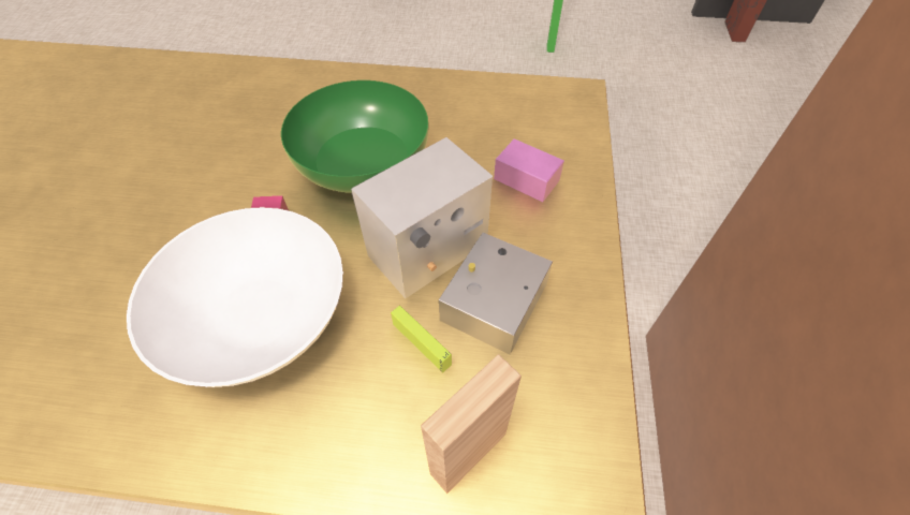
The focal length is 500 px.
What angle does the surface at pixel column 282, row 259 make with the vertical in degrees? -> 55
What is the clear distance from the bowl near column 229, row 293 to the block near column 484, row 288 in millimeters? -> 91
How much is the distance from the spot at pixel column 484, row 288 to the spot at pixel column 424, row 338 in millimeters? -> 75
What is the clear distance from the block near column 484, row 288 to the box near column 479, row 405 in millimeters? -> 65
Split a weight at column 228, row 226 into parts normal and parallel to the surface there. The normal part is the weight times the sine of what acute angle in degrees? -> 26
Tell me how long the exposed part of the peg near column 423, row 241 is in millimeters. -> 10
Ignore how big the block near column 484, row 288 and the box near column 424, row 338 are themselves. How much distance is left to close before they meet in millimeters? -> 25
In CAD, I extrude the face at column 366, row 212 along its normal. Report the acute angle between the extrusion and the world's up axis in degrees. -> 89
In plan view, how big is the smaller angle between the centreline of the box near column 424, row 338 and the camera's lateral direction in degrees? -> 45
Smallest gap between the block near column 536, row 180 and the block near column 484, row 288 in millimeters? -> 104
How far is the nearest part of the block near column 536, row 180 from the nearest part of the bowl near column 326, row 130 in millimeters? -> 85
